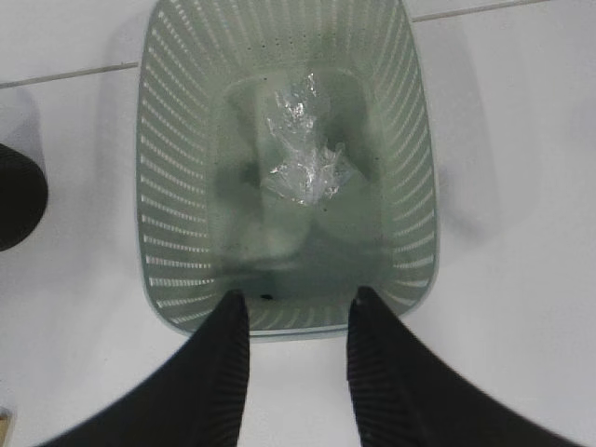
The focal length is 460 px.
Need depth of the point at 195,398 from the camera.
1) 13cm
2) 23cm
3) 7cm
3) 7cm
Is the point at 188,279 in front of the point at 314,223, as seen from the camera?
1) No
2) Yes
2) Yes
What's the straight distance from the point at 149,218 over to the point at 188,279? A rough figure will do.
5cm
What's the depth to the point at 149,218?
1) 25cm
2) 4cm
3) 7cm
4) 14cm
1) 25cm
Taking depth into account, what's the distance between the point at 80,106 and the point at 314,223?
1) 7cm
2) 12cm
3) 21cm
3) 21cm
How far off is the point at 80,106 from whoever took this picture?
1) 8cm
2) 17cm
3) 36cm
3) 36cm
How far back from the lens is the point at 397,72?
1) 28cm
2) 10cm
3) 17cm
4) 45cm
1) 28cm
